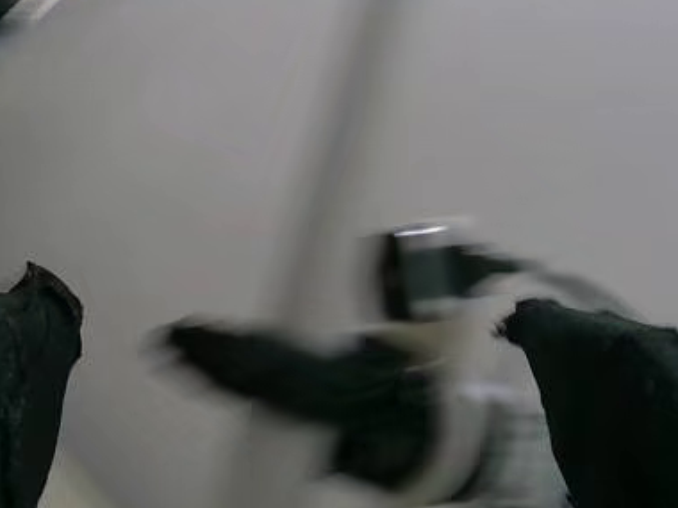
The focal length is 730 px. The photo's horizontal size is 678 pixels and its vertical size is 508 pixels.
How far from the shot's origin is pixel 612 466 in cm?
8.5

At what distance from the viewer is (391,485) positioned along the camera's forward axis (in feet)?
0.889

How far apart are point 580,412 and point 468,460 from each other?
193 mm

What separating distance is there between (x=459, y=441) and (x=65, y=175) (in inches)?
24.97

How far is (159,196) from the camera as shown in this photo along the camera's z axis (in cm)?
75.4

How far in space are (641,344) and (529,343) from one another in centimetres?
2.4

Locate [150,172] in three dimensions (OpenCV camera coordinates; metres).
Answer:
(-0.206, -0.089, 0.764)

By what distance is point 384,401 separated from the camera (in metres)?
0.259

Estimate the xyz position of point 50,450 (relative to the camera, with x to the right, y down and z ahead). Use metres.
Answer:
(-0.034, 0.023, 0.083)

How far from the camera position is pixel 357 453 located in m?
0.263

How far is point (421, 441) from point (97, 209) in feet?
1.923

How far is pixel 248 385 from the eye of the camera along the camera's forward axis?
0.244m

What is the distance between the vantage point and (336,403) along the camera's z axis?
0.811ft

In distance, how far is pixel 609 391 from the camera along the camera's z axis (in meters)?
0.086

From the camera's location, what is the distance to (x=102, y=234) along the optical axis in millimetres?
752

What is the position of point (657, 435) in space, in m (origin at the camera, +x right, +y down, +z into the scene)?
(0.032, 0.018, 0.078)

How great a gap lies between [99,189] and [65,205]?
43 mm
